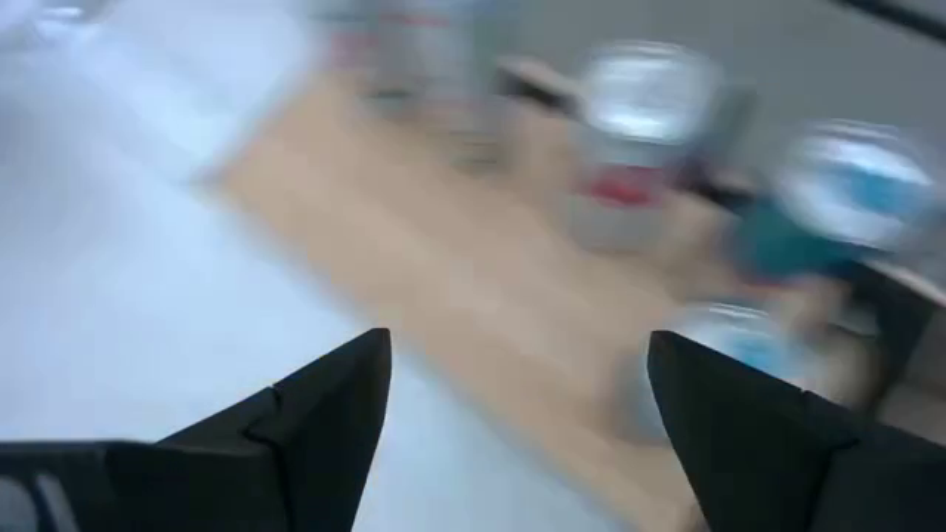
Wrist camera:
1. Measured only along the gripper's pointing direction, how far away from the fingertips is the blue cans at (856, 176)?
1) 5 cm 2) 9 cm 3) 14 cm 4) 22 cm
2) 9 cm
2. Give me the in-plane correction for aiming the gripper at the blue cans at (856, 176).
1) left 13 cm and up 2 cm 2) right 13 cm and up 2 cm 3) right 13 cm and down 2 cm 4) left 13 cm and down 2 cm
2) right 13 cm and up 2 cm
